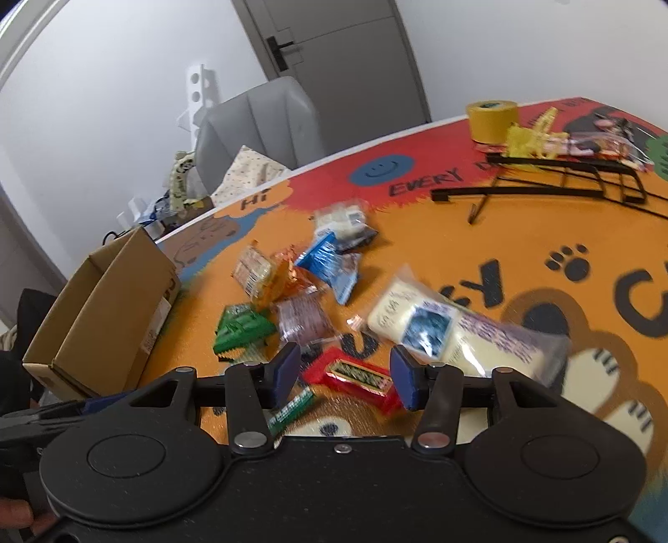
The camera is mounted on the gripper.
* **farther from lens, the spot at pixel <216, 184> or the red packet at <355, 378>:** spot at pixel <216, 184>
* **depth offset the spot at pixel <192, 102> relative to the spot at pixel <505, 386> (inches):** 55
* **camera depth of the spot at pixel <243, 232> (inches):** 17
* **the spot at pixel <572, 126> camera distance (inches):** 14
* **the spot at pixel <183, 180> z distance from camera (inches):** 60
